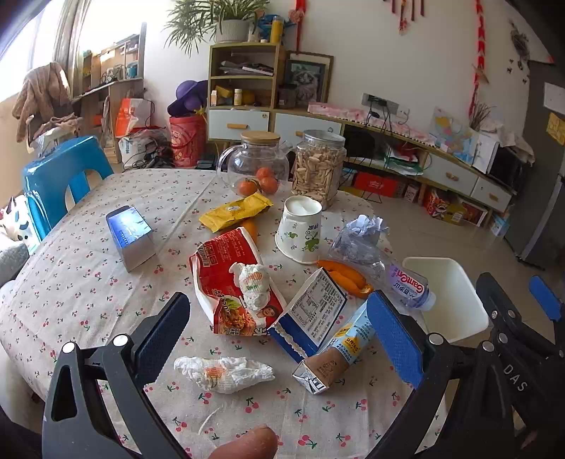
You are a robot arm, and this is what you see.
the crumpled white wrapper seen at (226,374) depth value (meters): 0.162
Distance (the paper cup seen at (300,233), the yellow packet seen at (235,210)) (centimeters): 14.4
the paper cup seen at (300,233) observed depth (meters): 0.297
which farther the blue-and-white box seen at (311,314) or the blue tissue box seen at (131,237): blue tissue box
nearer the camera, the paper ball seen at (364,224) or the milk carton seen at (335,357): milk carton
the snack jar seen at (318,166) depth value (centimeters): 40.1
